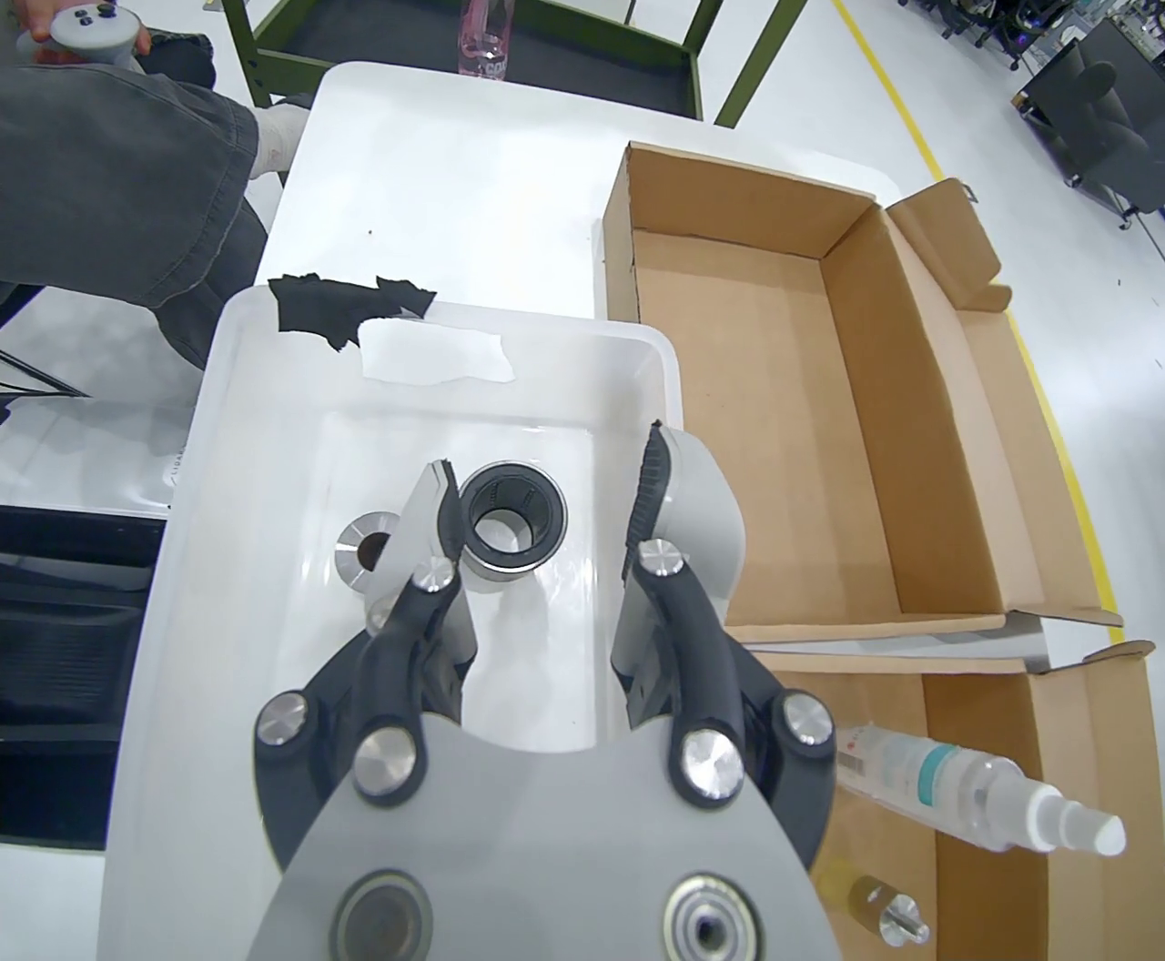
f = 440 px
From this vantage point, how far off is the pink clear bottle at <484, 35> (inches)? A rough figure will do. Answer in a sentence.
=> It's about 24 inches away.
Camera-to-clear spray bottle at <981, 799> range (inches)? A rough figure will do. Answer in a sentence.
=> It's about 6 inches away.
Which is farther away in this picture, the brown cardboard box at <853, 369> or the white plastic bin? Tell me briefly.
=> The brown cardboard box, I'd say.
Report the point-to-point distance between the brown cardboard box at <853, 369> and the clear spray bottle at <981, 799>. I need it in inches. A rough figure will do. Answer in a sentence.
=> It comes to 12 inches.
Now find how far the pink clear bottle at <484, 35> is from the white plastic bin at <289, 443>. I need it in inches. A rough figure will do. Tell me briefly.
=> 28 inches or so.
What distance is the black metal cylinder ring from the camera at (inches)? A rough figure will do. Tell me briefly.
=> About 8 inches from the camera.
